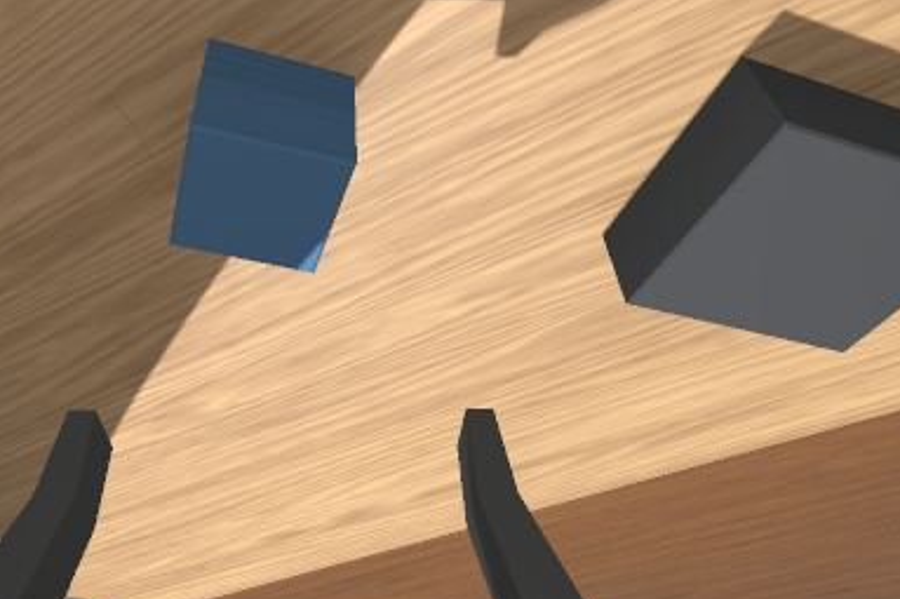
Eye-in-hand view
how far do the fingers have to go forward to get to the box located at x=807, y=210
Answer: roughly 5.7 centimeters
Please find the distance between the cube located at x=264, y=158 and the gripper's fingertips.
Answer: roughly 5.6 centimeters
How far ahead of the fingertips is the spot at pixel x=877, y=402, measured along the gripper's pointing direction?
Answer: roughly 8.2 centimeters
